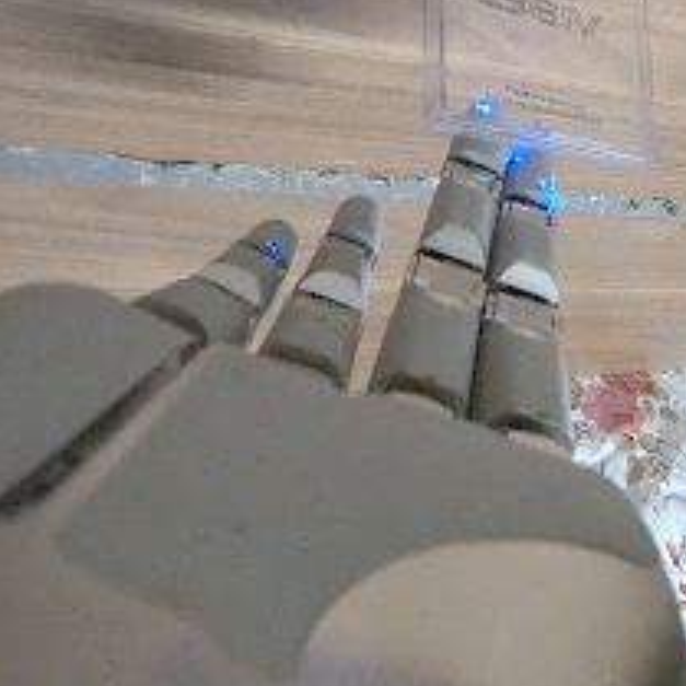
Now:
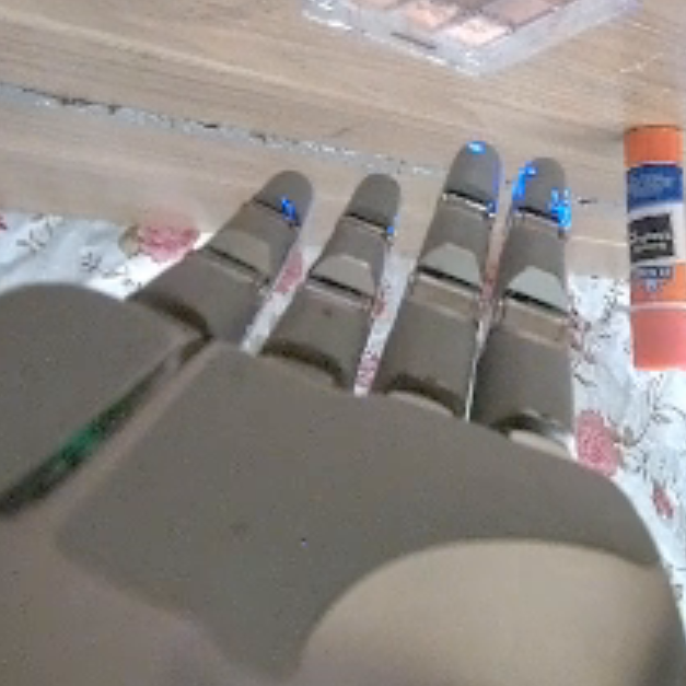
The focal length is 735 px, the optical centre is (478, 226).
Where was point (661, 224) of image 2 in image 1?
out of view
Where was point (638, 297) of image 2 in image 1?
out of view
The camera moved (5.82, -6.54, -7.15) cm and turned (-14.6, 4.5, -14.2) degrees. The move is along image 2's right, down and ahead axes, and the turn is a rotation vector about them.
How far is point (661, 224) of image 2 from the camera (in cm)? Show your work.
In image 1: out of view, so can't triangulate
Depth ≈ 33.5 cm
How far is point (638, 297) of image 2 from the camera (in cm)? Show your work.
In image 1: out of view, so can't triangulate
Depth ≈ 33.5 cm
